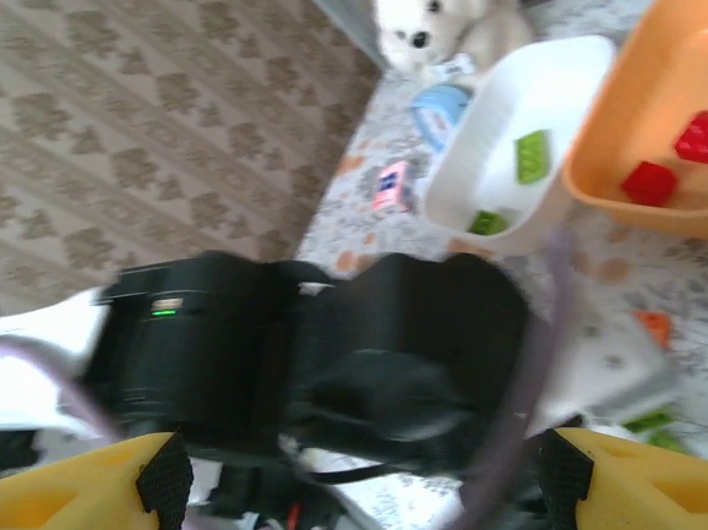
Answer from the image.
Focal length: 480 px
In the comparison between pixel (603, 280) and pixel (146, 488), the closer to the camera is pixel (146, 488).
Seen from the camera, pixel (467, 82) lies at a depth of 588 mm.
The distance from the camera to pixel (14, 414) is 204 mm.
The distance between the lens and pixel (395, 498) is 489 mm.
